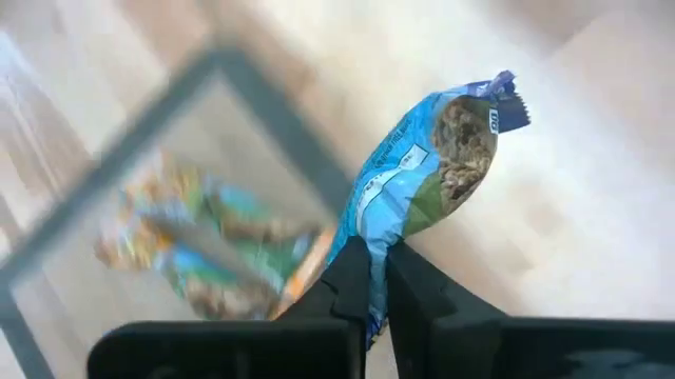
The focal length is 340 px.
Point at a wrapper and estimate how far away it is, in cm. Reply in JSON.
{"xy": [420, 177], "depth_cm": 9.9}
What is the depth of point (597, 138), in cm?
17.3
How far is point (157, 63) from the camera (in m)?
0.25
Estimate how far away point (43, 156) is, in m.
0.27
